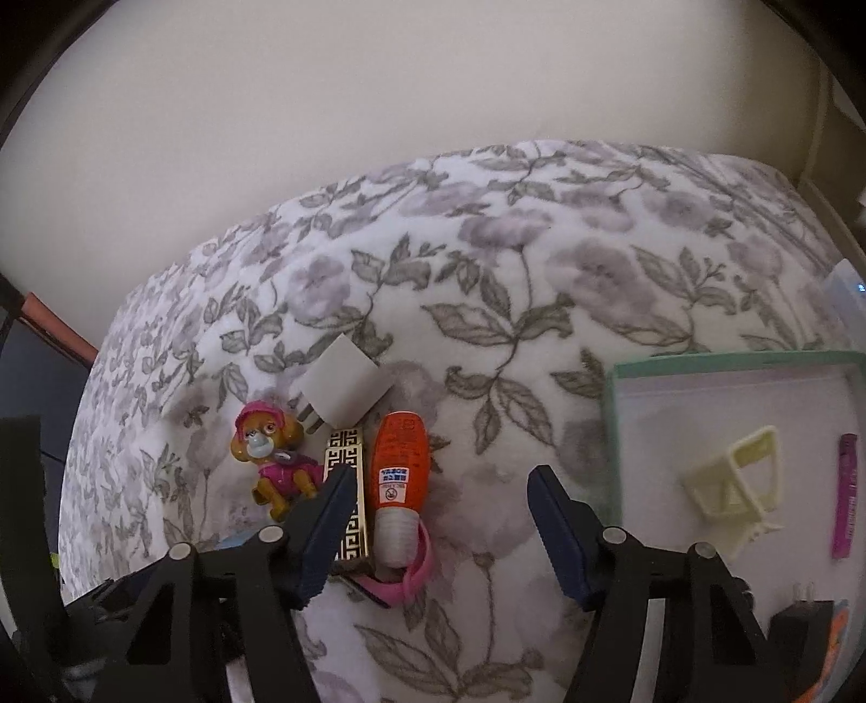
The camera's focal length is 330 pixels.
1. What depth would a depth sensor at the camera report for the orange bottle?
A: 295 millimetres B: 151 millimetres
B: 151 millimetres
2. How wide should I open the fingers to get around the orange bottle?
A: 26 millimetres B: 13 millimetres
A: 26 millimetres
3. Where along the depth axis is the gold patterned box, counting from the camera?
A: 644 millimetres B: 326 millimetres C: 165 millimetres
C: 165 millimetres
